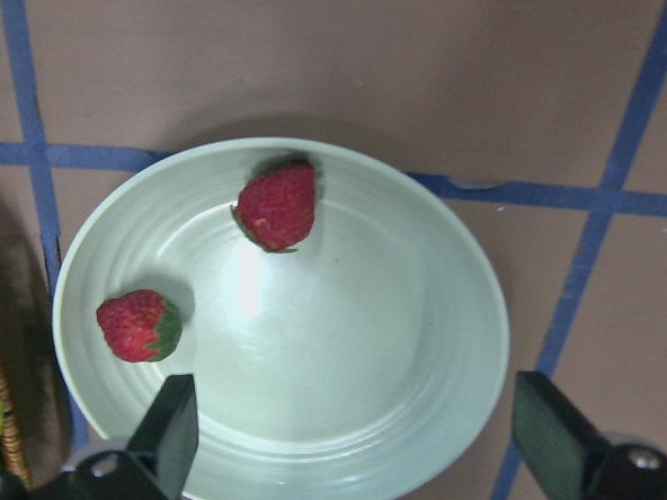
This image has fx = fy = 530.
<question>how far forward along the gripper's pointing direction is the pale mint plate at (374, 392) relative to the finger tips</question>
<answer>Approximately 9.1cm.</answer>
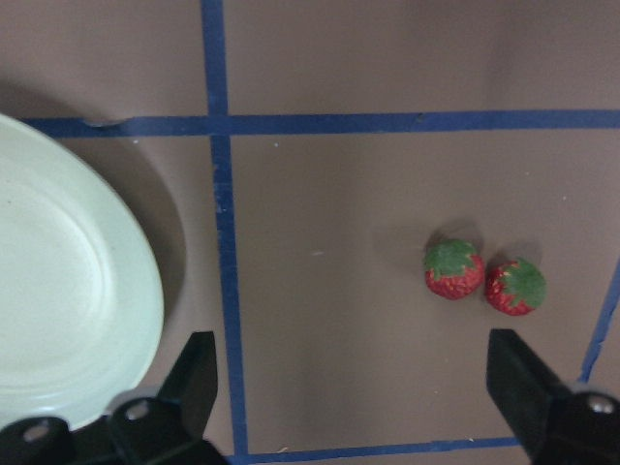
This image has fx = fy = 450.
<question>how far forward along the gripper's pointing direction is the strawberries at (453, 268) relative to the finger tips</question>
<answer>Approximately 8.1cm.</answer>
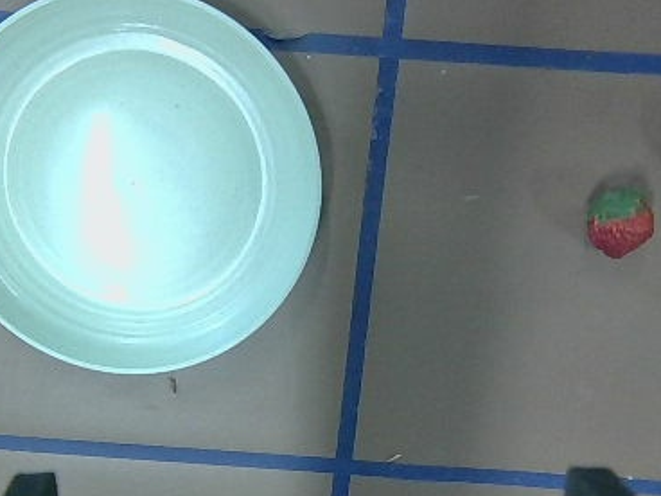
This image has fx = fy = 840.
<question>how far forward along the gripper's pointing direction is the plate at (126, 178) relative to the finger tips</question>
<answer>Approximately 29.4cm.</answer>
